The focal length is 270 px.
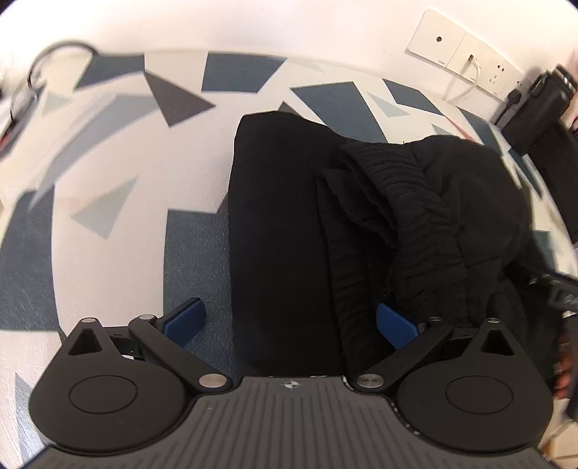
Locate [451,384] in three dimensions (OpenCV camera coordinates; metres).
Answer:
(0.041, 0.037, 0.052)

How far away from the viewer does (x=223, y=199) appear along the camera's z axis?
195mm

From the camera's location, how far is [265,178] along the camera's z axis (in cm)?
17.5

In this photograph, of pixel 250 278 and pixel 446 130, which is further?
pixel 446 130

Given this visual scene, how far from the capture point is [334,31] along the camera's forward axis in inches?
12.31

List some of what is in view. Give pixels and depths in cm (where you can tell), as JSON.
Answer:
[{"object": "ribbed elastic waistband", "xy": [415, 224]}, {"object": "black garment", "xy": [289, 224]}, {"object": "patterned table", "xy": [108, 152], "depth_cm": 19.3}]

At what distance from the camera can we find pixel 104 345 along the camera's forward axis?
0.215 ft

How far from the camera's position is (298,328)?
148 mm

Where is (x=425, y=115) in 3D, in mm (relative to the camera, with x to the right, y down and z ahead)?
(210, -192, 352)

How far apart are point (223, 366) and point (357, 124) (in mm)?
276

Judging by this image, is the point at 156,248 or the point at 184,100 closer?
the point at 156,248

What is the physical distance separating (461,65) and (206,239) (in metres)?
0.518

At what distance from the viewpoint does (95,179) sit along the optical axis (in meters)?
0.178

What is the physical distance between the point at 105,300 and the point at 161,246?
0.054 metres

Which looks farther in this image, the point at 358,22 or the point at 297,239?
the point at 358,22

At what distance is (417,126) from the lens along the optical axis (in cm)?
32.6

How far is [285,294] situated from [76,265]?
0.148 metres

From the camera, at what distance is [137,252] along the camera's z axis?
161 millimetres
